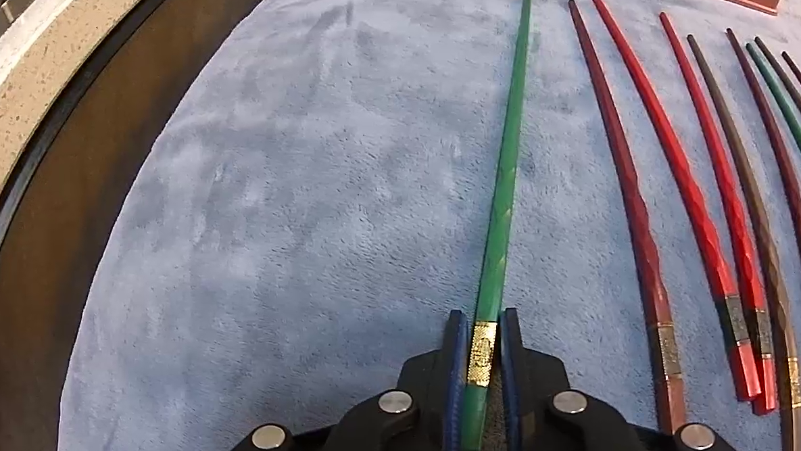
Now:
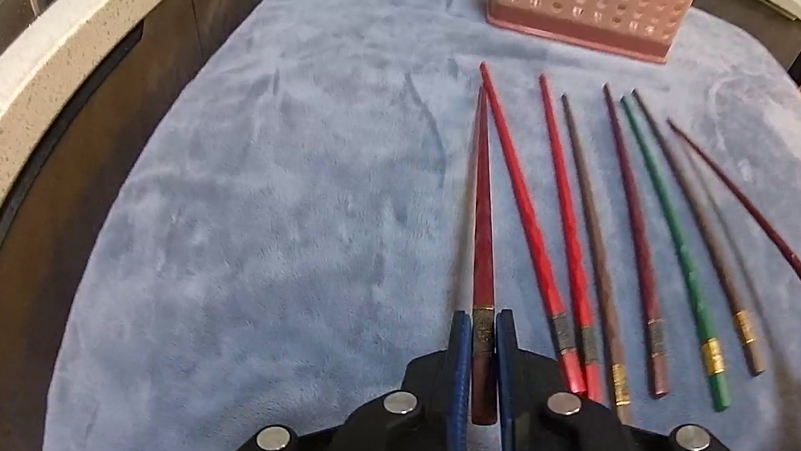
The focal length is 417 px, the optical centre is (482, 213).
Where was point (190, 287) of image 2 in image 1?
[238, 264]
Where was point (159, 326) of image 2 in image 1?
[196, 316]
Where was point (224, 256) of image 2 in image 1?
[286, 221]
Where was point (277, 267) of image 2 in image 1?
[360, 234]
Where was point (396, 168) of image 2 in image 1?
[514, 106]
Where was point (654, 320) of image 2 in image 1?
out of view
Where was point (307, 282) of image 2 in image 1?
[404, 255]
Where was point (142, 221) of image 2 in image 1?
[178, 180]
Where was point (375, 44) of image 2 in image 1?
out of view
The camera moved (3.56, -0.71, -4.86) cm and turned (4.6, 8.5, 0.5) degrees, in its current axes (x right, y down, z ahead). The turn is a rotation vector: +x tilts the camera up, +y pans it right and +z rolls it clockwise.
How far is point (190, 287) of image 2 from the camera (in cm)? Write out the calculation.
In image 1: (238, 264)
Lens distortion: too large to triangulate
Depth ≈ 16.5 cm
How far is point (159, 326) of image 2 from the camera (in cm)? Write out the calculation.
In image 1: (196, 316)
Lens distortion: too large to triangulate
Depth ≈ 14.9 cm
